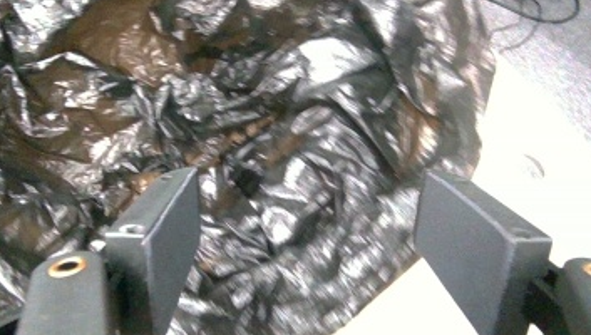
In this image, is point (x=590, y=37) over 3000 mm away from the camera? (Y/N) N
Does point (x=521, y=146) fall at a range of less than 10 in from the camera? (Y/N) N
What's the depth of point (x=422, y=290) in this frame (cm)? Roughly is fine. 39 cm
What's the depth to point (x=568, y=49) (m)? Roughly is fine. 1.50 m
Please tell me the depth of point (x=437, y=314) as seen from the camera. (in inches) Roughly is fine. 15 in
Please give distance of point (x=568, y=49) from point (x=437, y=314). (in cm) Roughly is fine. 158 cm
